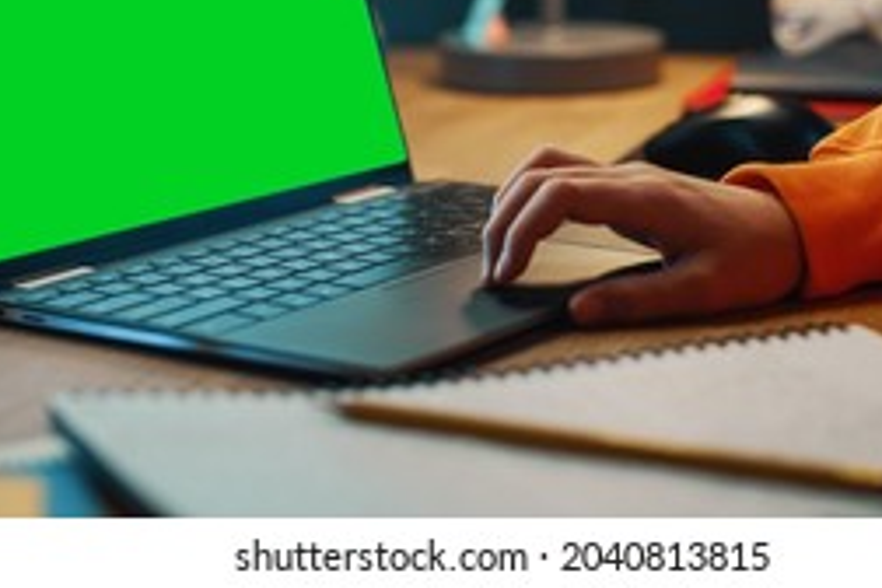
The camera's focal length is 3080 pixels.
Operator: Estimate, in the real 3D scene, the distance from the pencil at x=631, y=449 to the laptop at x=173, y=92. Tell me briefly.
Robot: As the crow flies, the pencil at x=631, y=449 to the laptop at x=173, y=92 is 0.40 m.
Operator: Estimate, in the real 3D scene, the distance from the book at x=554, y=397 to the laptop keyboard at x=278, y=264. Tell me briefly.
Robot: As the crow flies, the book at x=554, y=397 to the laptop keyboard at x=278, y=264 is 0.24 m.
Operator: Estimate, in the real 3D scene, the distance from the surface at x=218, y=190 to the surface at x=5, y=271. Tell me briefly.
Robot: As the crow flies, the surface at x=218, y=190 to the surface at x=5, y=271 is 0.14 m.
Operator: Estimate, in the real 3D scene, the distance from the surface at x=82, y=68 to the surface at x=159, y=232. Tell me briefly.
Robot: As the crow flies, the surface at x=82, y=68 to the surface at x=159, y=232 is 0.08 m.
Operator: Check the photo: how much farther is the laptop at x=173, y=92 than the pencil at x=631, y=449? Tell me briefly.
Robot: In this image, the laptop at x=173, y=92 is behind the pencil at x=631, y=449 by roughly 0.33 m.
